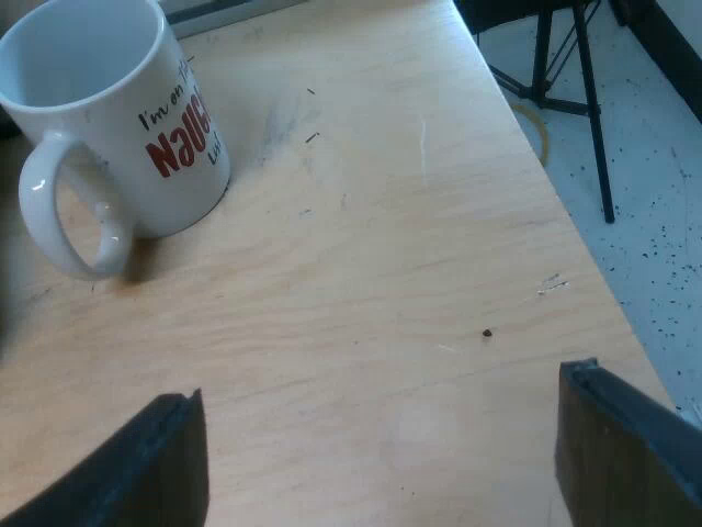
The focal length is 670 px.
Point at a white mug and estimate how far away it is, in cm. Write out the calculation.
Pixel: (125, 98)
Endpoints: (25, 163), (197, 84)
Apparent size = √((197 - 25)² + (163 - 84)²) = 189 px
True size ≈ 8.8 cm
Distance = focal length · true size / apparent size = 670 · 8.8 / 189 = 31.2 cm
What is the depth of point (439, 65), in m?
0.397
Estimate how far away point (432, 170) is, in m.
0.355
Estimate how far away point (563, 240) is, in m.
0.320
